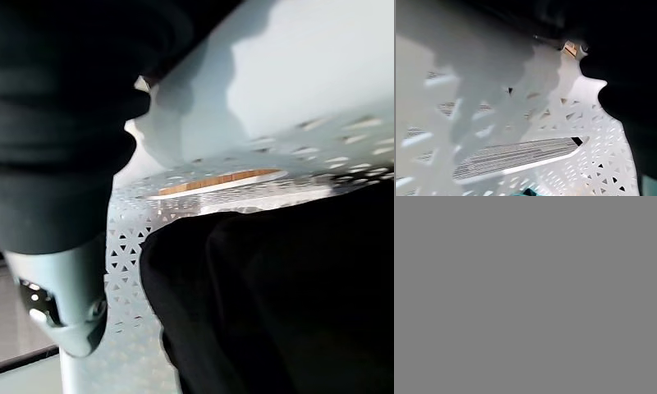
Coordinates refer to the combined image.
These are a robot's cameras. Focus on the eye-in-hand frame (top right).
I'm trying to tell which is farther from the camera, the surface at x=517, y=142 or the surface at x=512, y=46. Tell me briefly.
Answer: The surface at x=517, y=142 is the more distant one.
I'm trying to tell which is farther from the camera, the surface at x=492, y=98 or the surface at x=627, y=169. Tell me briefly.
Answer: The surface at x=627, y=169 is the more distant one.
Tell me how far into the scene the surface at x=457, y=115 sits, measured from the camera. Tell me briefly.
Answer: The camera is 2.5 inches from the surface at x=457, y=115.
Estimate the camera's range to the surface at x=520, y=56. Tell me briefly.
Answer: Maybe 2.8 inches.
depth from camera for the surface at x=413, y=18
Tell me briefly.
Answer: The surface at x=413, y=18 sits about 2.0 inches away.
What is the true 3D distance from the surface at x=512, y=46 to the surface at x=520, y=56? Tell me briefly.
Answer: Around 0.2 inches, point to point.
